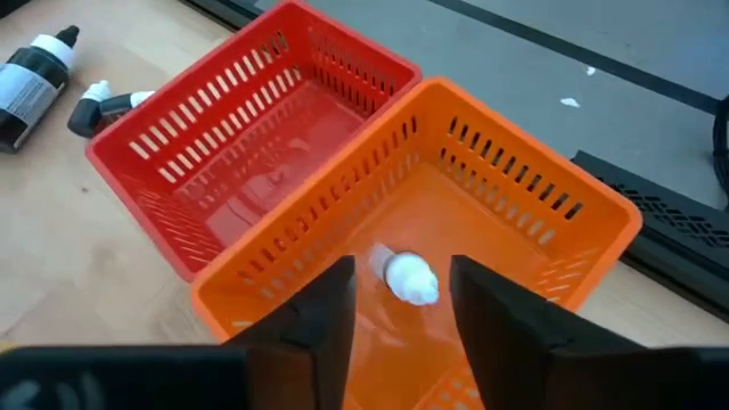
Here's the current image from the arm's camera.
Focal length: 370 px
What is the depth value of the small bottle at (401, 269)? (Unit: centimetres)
17.4cm
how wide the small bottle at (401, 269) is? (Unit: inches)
0.8in
